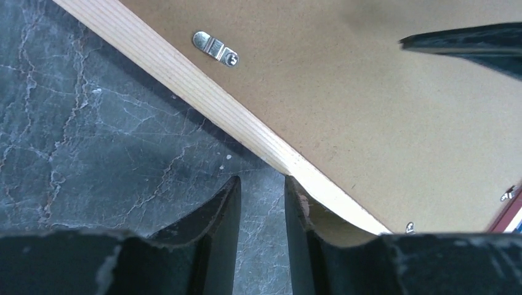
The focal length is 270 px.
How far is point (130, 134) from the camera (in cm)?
13.2
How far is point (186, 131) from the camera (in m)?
0.14
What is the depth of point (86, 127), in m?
0.12
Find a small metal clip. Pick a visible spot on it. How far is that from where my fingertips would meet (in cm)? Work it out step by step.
Where the fingertips would meet: at (261, 181), depth ≈ 14.9 cm
Small metal clip: at (205, 42), depth ≈ 12.2 cm
Ahead = object depth − fingertip depth = 12.2 − 14.9 = -2.7 cm
Right of the fingertips ≈ -2.5 cm
Down from the fingertips ≈ -6.7 cm
Distance = √(ahead² + right² + down²) = √((-2.7)² + (-2.5)² + (-6.7)²) = 7.6 cm
